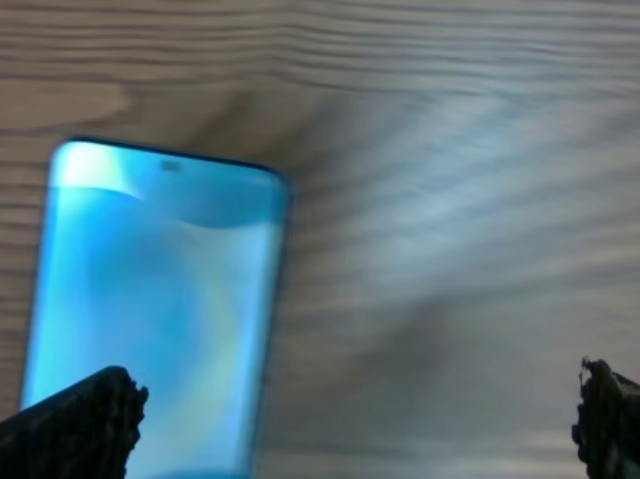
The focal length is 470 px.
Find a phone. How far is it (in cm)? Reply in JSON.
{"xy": [165, 227], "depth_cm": 15.0}
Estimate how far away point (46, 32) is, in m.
0.154
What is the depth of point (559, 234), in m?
0.163
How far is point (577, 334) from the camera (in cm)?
16.4
